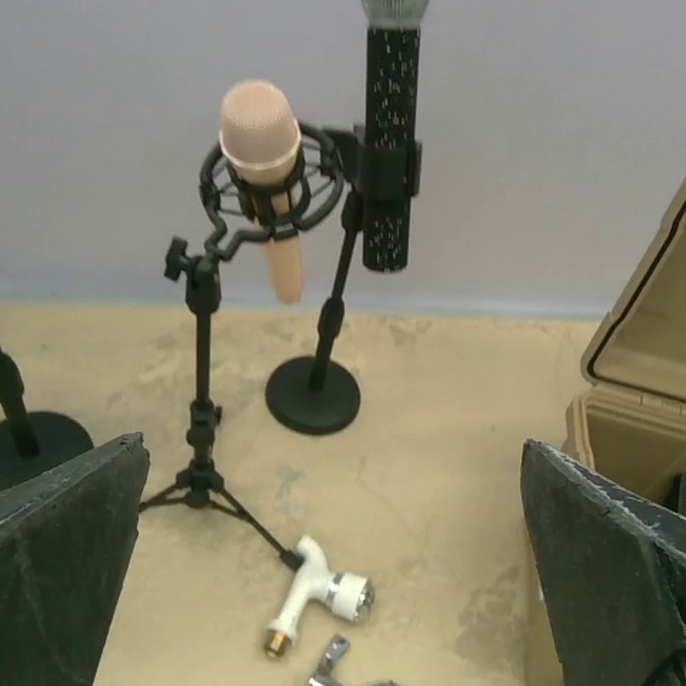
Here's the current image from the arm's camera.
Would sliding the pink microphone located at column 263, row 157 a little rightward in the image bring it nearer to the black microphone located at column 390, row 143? yes
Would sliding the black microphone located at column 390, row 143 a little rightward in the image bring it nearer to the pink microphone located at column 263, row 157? no
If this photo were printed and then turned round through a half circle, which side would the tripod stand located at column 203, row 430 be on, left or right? right
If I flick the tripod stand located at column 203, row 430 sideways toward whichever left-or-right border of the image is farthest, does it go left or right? right
